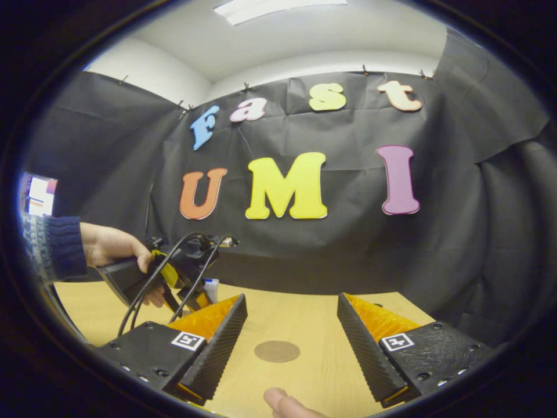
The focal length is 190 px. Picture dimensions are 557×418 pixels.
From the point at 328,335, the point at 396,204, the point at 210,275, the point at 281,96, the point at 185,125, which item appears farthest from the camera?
the point at 185,125

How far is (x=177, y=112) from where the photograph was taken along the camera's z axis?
127.3cm

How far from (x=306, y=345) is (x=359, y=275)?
1.345 ft

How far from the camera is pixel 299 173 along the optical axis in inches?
31.54

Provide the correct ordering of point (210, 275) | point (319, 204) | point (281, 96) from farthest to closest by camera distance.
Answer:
point (281, 96) > point (210, 275) > point (319, 204)

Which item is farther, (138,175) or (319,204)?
(138,175)

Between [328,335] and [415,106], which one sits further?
[415,106]

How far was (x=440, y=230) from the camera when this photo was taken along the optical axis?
51.1cm

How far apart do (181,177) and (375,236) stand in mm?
1169

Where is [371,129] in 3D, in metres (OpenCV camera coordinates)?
(0.422, -0.428, 0.710)

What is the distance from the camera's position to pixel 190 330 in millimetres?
79

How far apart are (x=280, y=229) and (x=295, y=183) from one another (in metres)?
0.233

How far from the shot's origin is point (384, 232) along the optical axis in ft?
2.008

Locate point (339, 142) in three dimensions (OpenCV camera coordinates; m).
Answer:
(0.270, -0.347, 0.766)

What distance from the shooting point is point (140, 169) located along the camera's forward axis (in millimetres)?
1004

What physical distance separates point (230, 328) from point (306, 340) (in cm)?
39.5

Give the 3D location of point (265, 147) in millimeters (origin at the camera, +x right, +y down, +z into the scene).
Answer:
(-72, -360, 908)

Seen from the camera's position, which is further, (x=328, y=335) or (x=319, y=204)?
(x=319, y=204)

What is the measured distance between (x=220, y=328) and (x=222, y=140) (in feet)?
3.815

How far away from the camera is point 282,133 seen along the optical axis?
0.895 m

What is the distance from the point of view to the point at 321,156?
0.780 m

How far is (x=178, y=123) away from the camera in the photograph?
1.253 meters

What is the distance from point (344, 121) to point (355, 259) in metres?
0.736
